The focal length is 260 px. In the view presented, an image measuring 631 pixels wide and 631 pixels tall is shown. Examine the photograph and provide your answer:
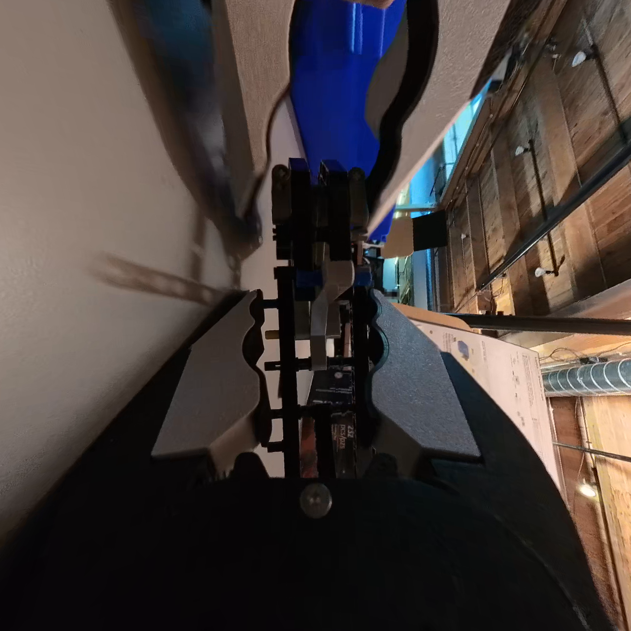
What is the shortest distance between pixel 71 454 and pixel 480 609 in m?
0.08

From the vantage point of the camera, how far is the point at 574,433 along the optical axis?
3.27m

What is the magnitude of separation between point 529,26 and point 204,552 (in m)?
6.35

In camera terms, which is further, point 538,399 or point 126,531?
point 538,399

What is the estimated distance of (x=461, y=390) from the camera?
0.08 m

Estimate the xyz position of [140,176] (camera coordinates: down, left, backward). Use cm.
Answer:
(-4.0, 5.0, -7.5)

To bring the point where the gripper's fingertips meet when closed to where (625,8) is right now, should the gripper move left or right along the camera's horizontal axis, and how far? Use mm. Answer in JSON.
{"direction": "right", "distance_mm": 3002}

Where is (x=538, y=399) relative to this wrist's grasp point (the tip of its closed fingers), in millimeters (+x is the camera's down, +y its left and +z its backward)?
(197, -483, -420)

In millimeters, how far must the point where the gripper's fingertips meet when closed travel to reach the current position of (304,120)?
181

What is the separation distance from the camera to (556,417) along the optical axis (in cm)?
356.7

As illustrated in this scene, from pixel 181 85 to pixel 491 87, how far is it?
5.74m

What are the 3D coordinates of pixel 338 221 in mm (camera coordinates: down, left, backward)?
(-38, -10, -108)

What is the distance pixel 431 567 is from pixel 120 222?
99 millimetres

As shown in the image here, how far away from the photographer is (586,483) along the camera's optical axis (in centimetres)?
292.1

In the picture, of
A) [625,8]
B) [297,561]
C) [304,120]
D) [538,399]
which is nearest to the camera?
[297,561]

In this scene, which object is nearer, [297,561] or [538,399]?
[297,561]

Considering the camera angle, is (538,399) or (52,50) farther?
(538,399)

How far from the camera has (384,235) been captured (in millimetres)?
412

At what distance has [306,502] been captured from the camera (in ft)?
0.17

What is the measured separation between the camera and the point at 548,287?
381.3 cm

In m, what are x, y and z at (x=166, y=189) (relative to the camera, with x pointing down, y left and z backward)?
(-0.041, 0.048, -0.085)

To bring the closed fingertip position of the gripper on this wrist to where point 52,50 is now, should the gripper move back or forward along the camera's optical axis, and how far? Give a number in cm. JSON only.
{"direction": "back", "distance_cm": 9.9}

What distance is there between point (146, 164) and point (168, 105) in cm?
2.5

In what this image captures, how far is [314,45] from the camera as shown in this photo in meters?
0.19

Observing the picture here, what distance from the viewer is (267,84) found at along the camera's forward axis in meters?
0.08

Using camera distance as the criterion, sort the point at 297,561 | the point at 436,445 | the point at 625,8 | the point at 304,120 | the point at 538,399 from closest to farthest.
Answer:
the point at 297,561 < the point at 436,445 < the point at 304,120 < the point at 538,399 < the point at 625,8

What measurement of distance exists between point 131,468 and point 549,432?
0.76 m
